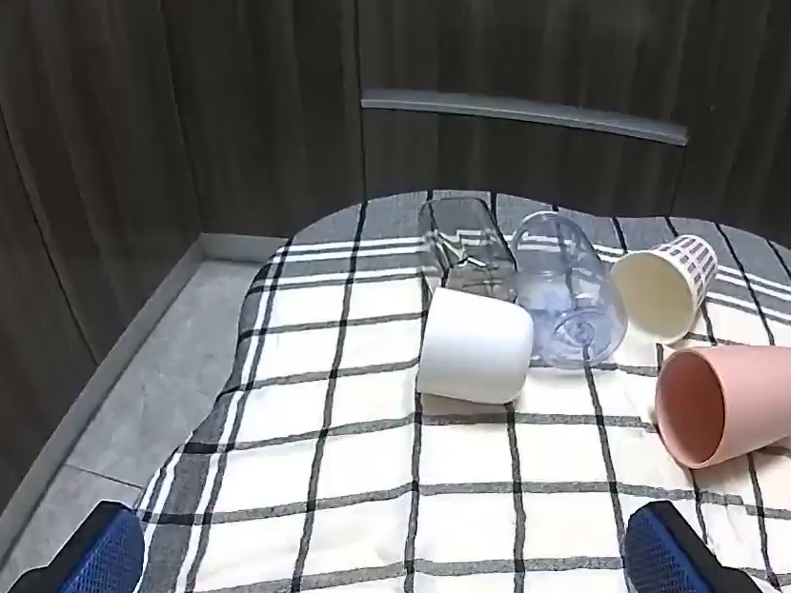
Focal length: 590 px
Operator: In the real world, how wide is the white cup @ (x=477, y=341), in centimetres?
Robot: 6.3
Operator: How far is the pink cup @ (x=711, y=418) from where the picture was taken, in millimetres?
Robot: 328
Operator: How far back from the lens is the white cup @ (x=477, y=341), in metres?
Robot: 0.334
